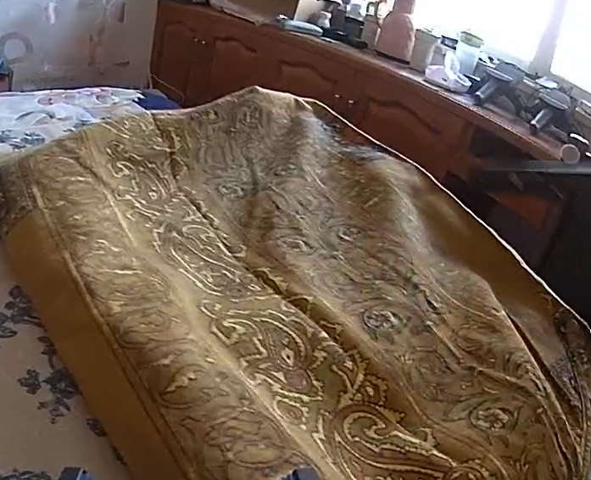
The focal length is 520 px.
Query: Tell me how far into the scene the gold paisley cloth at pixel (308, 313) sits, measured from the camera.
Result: The gold paisley cloth at pixel (308, 313) sits about 0.24 m away.
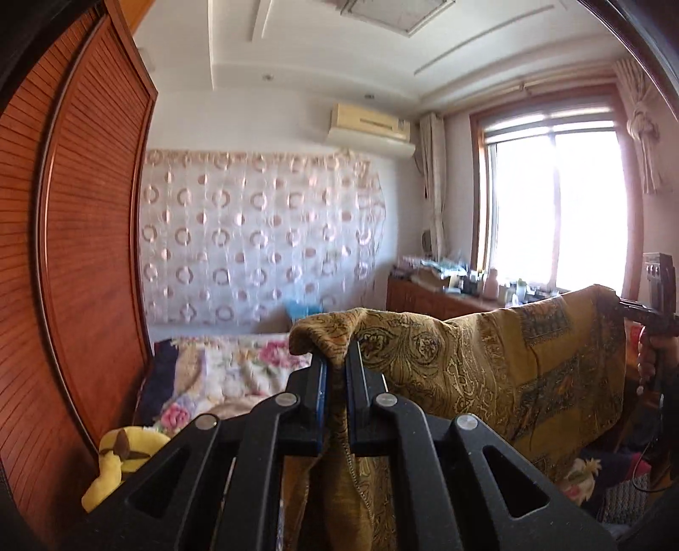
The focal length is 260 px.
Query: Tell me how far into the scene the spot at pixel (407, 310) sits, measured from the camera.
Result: The spot at pixel (407, 310) sits about 2.34 m away.
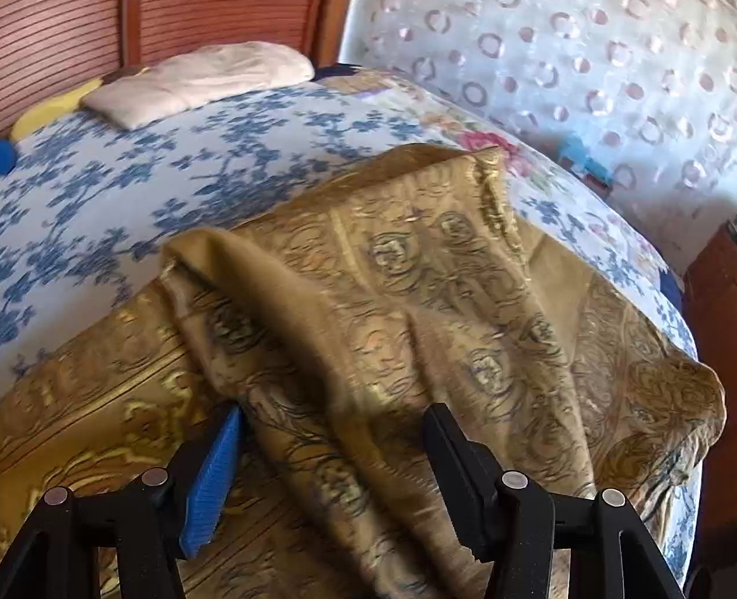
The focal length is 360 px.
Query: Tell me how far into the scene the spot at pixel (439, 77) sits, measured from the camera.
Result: The spot at pixel (439, 77) sits about 1.74 m away.
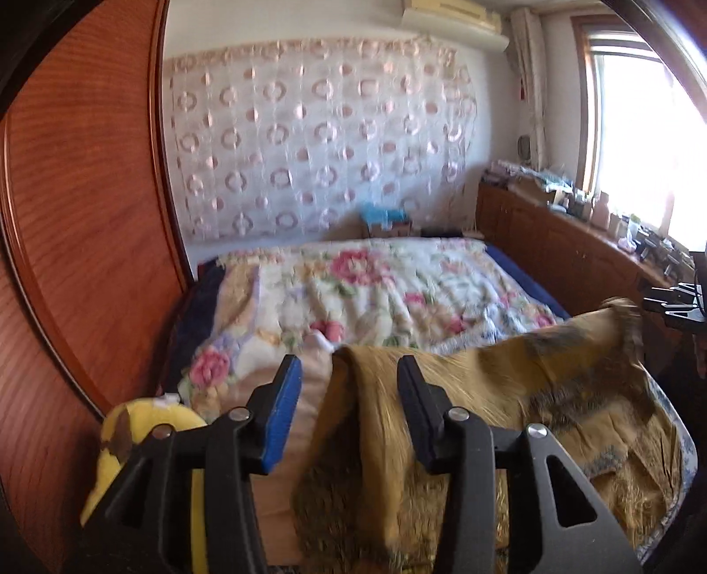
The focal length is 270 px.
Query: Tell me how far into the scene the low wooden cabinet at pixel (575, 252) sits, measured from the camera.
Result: The low wooden cabinet at pixel (575, 252) sits about 1.16 m away.
